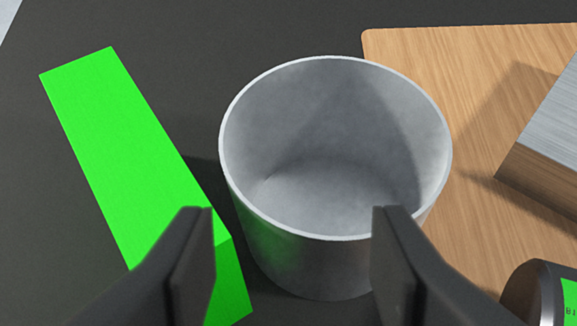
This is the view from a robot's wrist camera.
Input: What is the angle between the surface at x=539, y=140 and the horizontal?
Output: 0 deg.
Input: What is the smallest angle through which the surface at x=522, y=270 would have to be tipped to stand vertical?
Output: 0 deg.
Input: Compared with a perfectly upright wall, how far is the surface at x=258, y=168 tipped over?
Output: 3 deg.
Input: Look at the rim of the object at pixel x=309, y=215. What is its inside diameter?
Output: 0.128 m.
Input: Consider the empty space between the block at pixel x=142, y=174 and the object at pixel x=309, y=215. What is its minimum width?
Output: 0.015 m.
